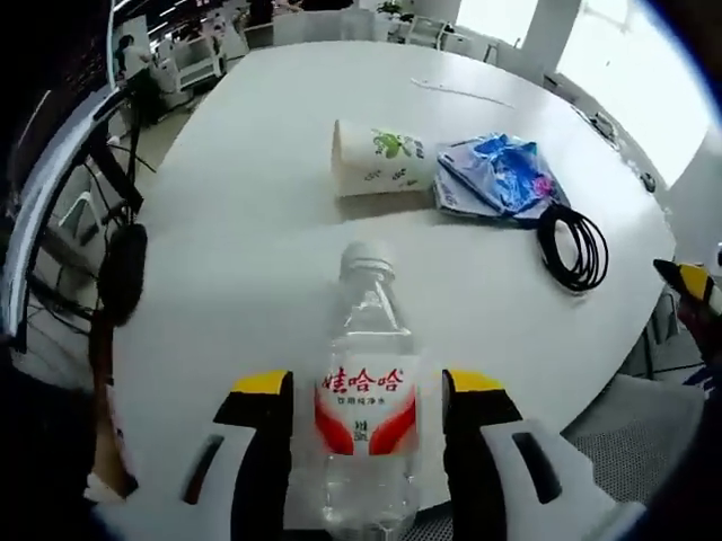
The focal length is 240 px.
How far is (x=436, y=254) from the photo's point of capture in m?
0.188

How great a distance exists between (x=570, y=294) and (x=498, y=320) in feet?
0.370

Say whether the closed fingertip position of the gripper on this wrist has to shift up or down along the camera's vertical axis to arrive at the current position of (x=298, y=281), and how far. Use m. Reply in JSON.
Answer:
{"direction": "up", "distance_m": 0.041}

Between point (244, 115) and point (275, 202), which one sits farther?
point (244, 115)

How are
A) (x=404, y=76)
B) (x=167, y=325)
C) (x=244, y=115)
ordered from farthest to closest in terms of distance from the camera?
(x=404, y=76) > (x=244, y=115) > (x=167, y=325)

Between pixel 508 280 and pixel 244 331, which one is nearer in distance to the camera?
pixel 244 331

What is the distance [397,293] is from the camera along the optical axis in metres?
0.170

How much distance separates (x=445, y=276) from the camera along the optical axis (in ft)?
0.589

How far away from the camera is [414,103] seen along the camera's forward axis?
12.47 inches

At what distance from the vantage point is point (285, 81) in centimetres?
33.9

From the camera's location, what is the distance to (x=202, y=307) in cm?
15.0

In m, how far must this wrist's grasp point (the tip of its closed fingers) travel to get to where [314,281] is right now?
0.071

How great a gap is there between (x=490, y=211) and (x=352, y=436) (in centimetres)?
20.9

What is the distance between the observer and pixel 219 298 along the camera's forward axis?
0.155 m

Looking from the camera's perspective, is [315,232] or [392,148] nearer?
[392,148]

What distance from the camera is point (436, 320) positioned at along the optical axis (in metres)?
0.163

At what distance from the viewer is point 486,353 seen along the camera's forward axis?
0.154 m

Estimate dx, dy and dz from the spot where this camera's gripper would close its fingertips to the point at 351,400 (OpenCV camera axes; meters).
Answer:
(-0.004, 0.005, -0.036)

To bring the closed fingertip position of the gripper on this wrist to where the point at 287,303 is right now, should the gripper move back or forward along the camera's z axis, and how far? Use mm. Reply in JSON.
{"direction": "forward", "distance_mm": 35}

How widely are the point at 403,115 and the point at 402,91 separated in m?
0.106

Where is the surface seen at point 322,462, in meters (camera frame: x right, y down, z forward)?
(-0.030, 0.124, 0.113)

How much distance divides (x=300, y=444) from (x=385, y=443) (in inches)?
2.89

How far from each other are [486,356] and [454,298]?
0.053m

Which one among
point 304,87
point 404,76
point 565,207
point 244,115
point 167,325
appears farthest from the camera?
point 404,76

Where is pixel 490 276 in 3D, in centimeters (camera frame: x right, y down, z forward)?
(10.3, 0.7, 18.4)

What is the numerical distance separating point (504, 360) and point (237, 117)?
445mm

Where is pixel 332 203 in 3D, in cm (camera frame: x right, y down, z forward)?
(-3.2, -5.7, 20.2)
